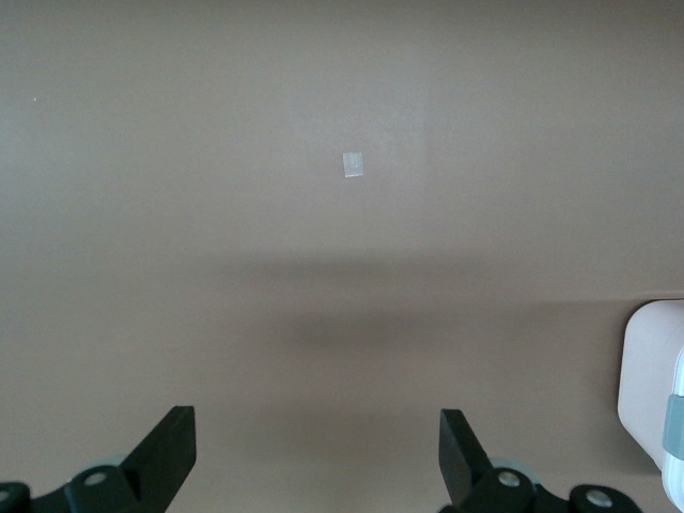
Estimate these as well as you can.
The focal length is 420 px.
Calculate the distance from the spot at pixel (486, 433) to the spot at pixel (438, 97).
Options: 46.4 centimeters | 25.7 centimeters
46.4 centimeters

Depth ordering question: the spot at pixel (438, 97) in front of the spot at pixel (486, 433) relative to the camera?
Options: No | Yes
Yes

For this image, determine the depth of the spot at pixel (72, 136).
Options: 111.0 centimeters | 26.0 centimeters | 53.8 centimeters
53.8 centimeters

Estimate the distance from the camera to the spot at pixel (32, 124).
Options: 53.7 centimeters | 26.0 centimeters | 110.8 centimeters | 228.6 centimeters
53.7 centimeters

How far would I have to move to get from the spot at pixel (592, 346) to the spot at pixel (610, 305) in a straight line?
Options: 6.2 centimeters | 3.1 centimeters | 1.6 centimeters | 12.2 centimeters
6.2 centimeters

